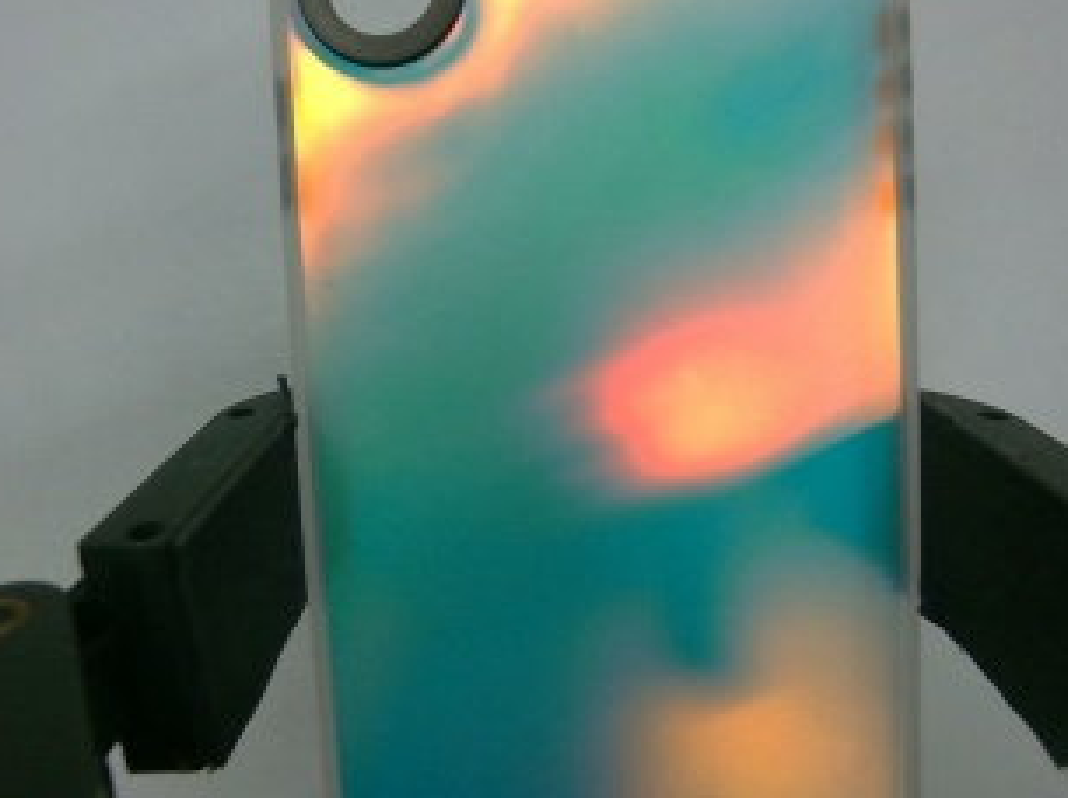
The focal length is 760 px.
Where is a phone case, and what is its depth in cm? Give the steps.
Position in the image: (600, 295)
Edges: (299, 378), (908, 378)
Apparent size = 908 - 299 = 609 px
Physical size ~ 6.3 cm
Depth = focal length * physical size / apparent size = 760 * 6.3 / 609 = 7.9 cm
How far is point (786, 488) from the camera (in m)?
0.077
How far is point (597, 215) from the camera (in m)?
0.075
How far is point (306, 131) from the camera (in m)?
0.077
